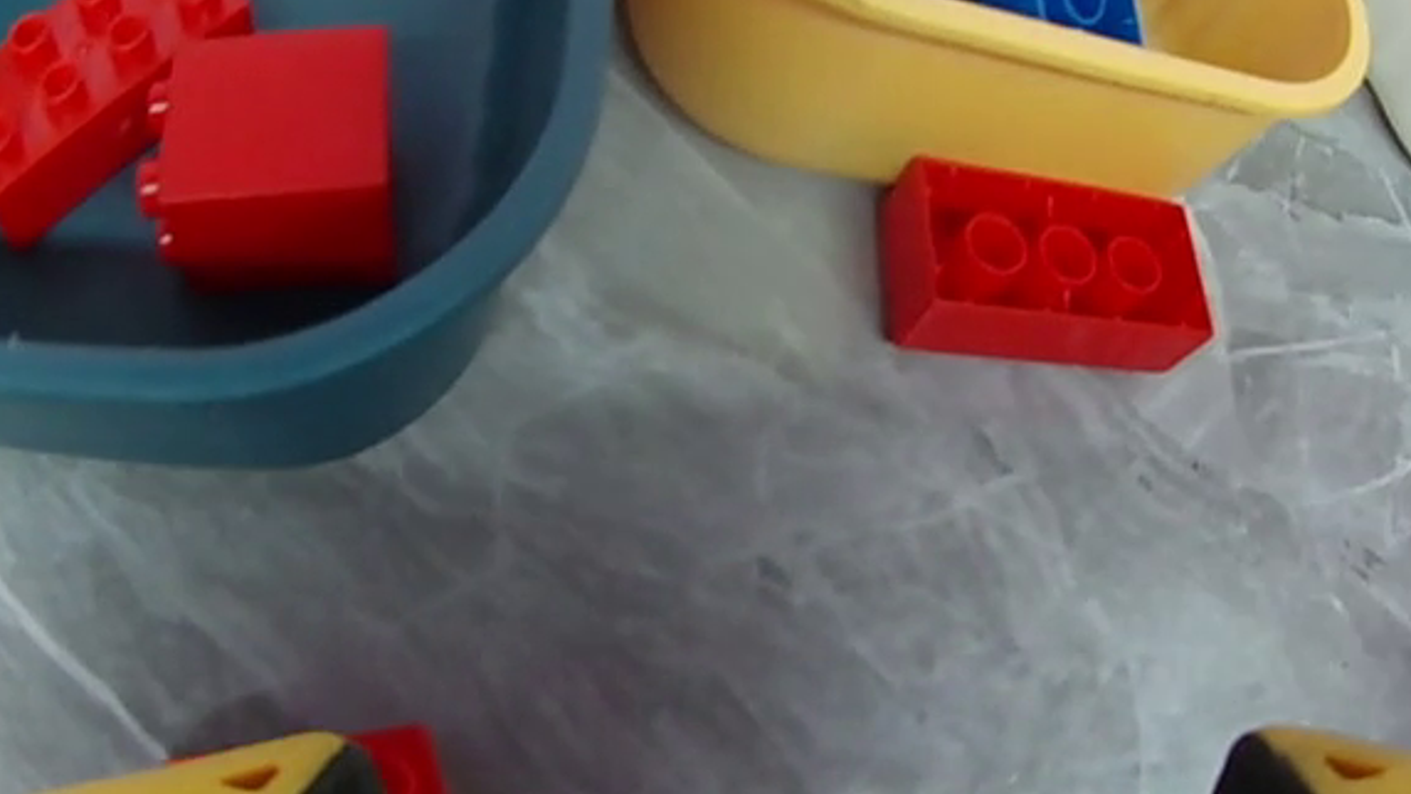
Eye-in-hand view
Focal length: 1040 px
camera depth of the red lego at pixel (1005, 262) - 19.5 cm
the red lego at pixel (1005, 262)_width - 3.6 cm
